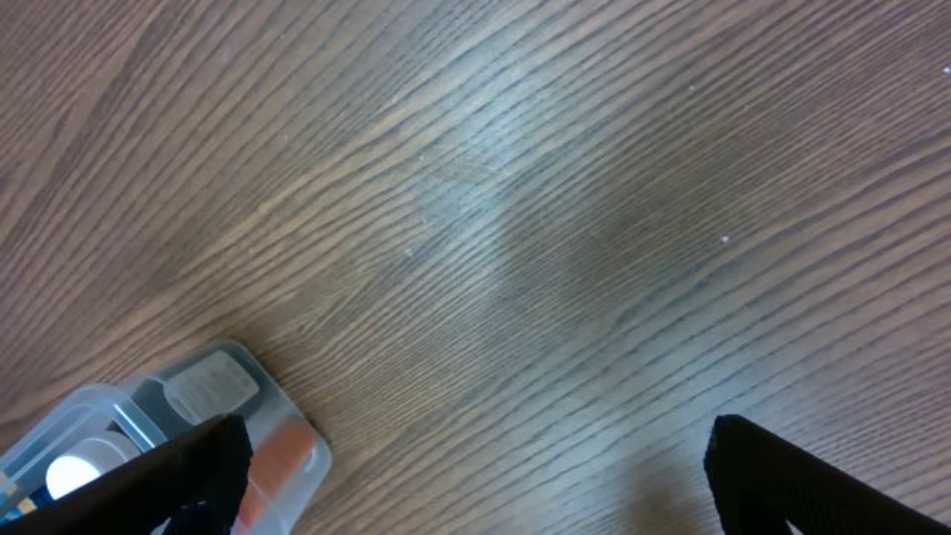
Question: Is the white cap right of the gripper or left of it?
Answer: Confirmed: left.

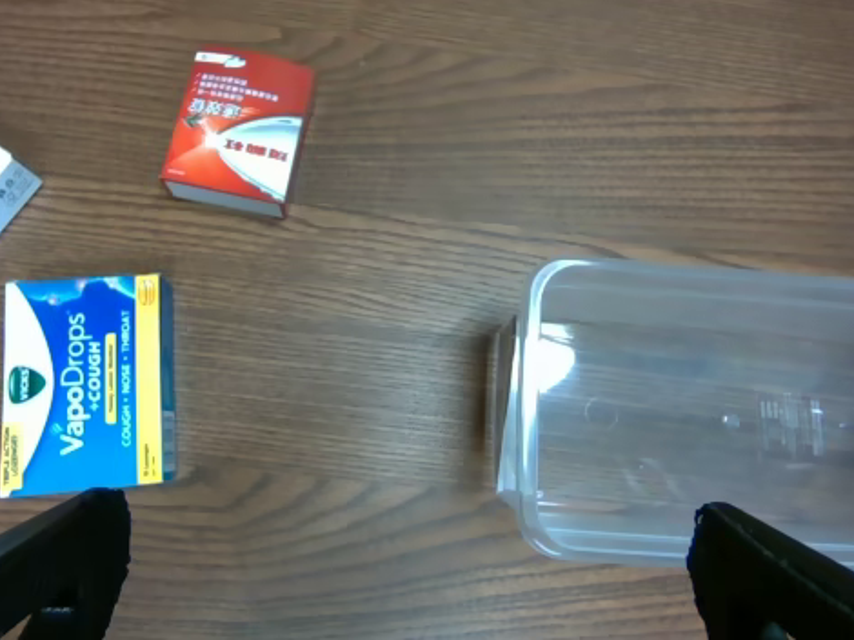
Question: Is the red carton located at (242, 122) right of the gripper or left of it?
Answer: Confirmed: left.

